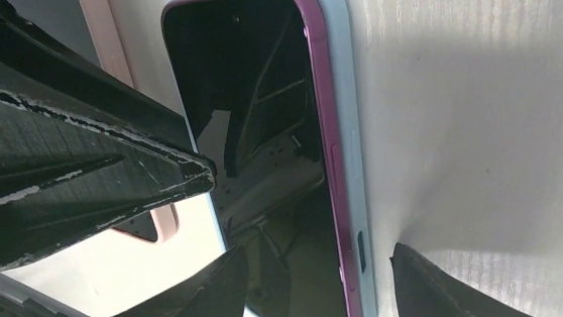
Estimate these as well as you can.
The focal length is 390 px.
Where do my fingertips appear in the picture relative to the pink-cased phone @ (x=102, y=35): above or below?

In the picture, the fingertips are below the pink-cased phone @ (x=102, y=35).

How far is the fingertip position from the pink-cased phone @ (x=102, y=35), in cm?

Something like 13.1 centimetres.

